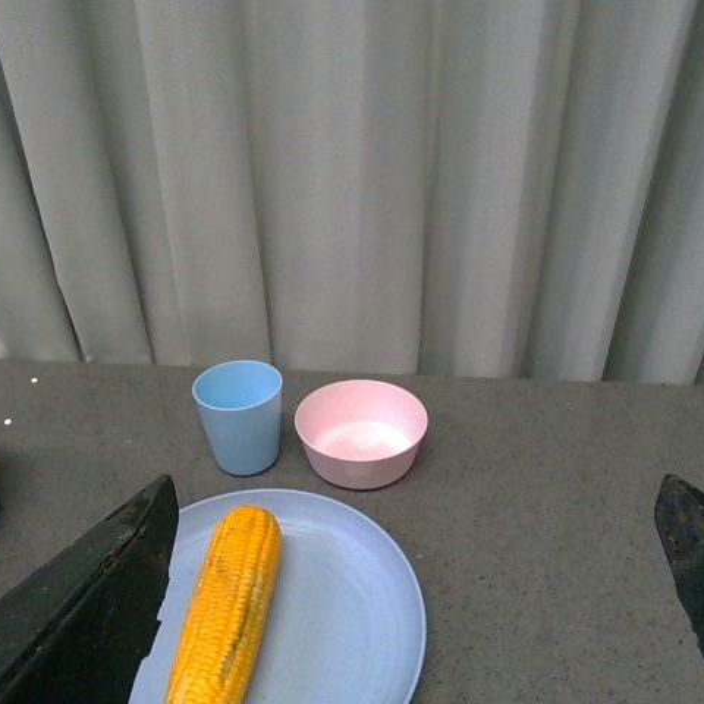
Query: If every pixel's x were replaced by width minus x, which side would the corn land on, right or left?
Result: Right
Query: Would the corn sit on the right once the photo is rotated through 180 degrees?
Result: Yes
